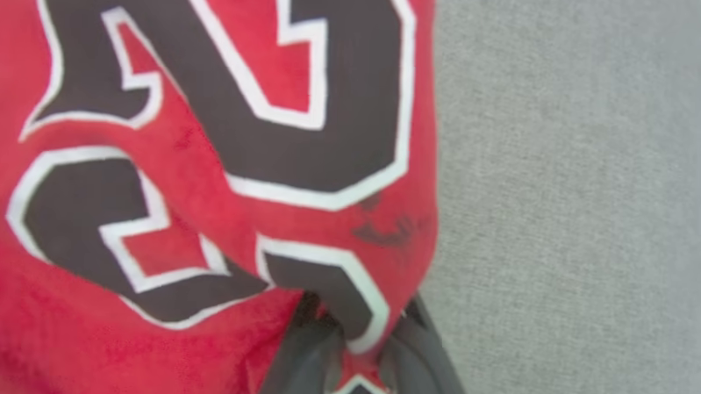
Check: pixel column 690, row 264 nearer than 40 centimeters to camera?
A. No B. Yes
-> B
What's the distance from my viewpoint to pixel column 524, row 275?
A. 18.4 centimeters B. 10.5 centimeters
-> A
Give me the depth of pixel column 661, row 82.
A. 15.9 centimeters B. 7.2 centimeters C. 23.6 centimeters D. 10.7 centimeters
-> C
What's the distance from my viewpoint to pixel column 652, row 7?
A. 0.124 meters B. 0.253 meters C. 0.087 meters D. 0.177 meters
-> B
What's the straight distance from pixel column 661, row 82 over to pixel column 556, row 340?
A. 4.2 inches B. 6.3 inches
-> B
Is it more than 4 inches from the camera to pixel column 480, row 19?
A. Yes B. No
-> A
